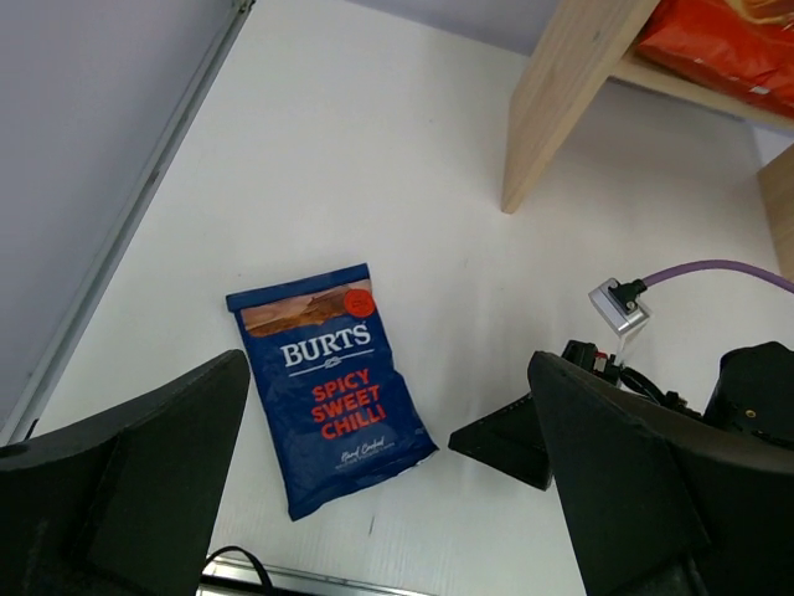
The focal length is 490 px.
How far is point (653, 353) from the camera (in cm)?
52.8
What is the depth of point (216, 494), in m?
0.12
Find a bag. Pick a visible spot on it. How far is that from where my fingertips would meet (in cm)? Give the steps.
Where the fingertips would meet: at (392, 365), depth ≈ 14.9 cm
Bag: at (345, 425), depth ≈ 40.3 cm
Forward = object depth - fingertip depth = 40.3 - 14.9 = 25.4 cm
Right of the fingertips ≈ -4.3 cm
Down from the fingertips ≈ 8.3 cm
Distance = √(forward² + right² + down²) = √(25.4² + (-4.3)² + 8.3²) = 27.1 cm
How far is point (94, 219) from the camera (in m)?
0.47
